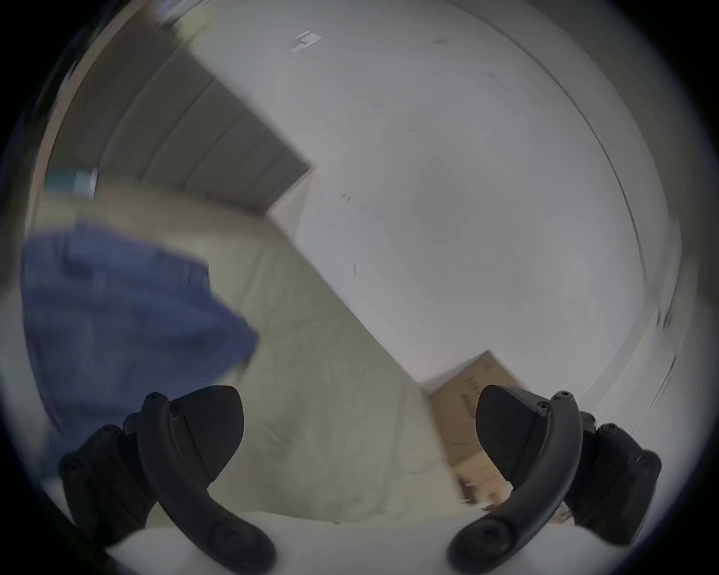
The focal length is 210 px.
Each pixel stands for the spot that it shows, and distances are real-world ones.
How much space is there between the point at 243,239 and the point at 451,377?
137.6cm

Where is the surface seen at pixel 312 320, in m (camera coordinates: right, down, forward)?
(-0.169, 0.112, 0.738)

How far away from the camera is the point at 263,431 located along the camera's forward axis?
29.8 centimetres

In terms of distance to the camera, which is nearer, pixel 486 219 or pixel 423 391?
pixel 486 219

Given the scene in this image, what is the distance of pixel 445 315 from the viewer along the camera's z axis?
1.16 m

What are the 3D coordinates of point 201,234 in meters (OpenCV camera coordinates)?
(-0.443, -0.150, 0.479)

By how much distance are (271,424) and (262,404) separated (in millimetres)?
43

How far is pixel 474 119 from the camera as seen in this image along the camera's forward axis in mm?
900

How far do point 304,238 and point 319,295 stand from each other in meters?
0.40

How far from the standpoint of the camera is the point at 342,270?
46.04 inches

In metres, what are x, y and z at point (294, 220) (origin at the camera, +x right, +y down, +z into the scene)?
(-0.374, -0.388, 1.143)

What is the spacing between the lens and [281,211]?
1.14m

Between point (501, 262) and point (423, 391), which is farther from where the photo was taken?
point (423, 391)

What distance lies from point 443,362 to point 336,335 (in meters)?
0.78

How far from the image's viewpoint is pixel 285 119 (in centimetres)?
101.3

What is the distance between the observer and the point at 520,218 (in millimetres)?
988

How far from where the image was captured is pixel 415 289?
114.8 centimetres

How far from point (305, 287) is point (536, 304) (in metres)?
1.39

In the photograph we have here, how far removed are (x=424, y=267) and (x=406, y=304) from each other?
0.748ft

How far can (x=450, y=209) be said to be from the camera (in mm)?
1040

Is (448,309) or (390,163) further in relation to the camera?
(448,309)
